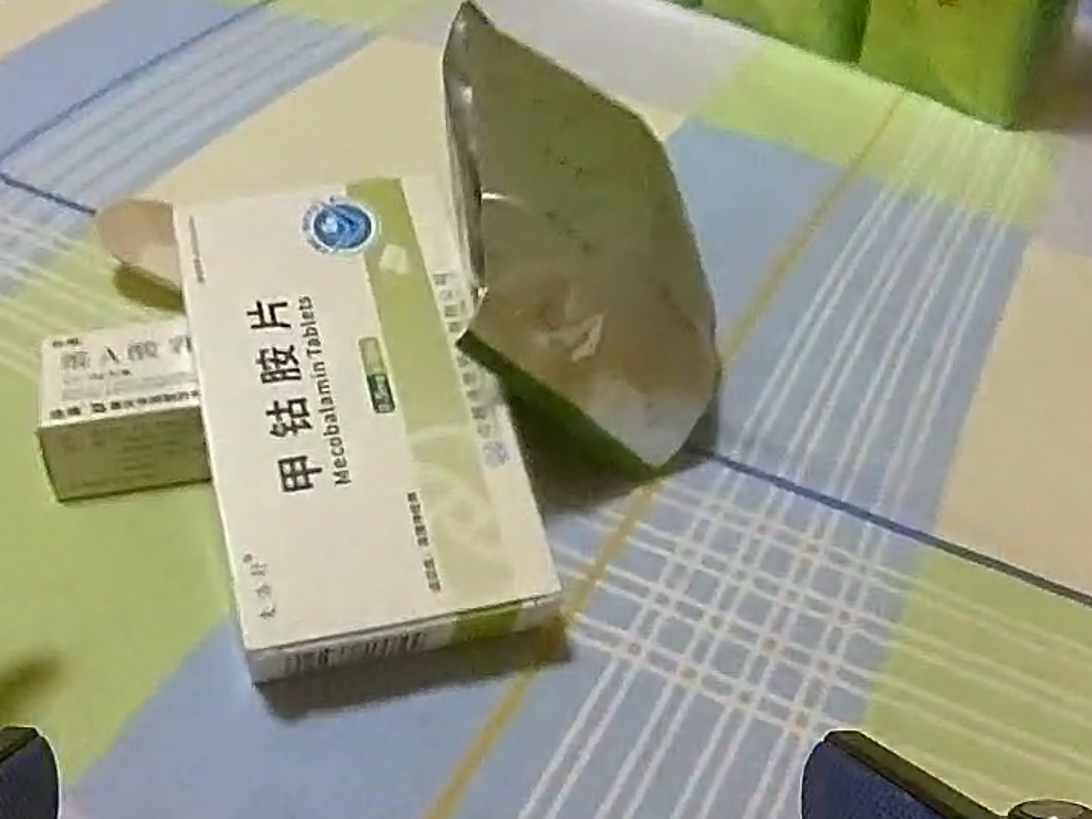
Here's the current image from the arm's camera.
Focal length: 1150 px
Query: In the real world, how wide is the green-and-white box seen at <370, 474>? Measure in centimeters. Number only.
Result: 6.8
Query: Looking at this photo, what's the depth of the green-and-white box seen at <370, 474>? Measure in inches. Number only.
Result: 10.1
